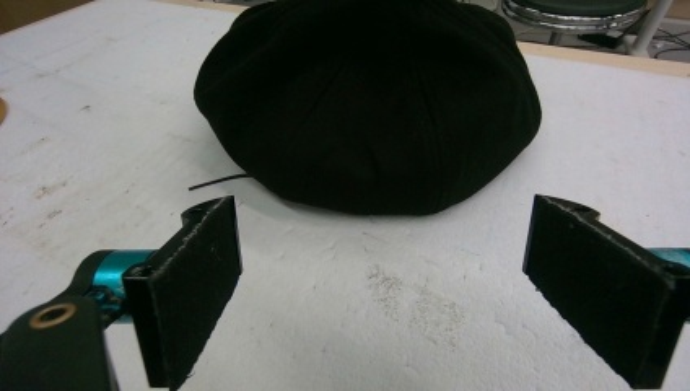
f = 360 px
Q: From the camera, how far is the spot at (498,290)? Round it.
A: 18cm
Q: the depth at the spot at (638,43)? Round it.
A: 143cm
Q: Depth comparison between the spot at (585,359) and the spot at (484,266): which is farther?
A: the spot at (484,266)
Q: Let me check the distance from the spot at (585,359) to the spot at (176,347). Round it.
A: 17cm
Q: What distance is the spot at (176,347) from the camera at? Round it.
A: 7cm
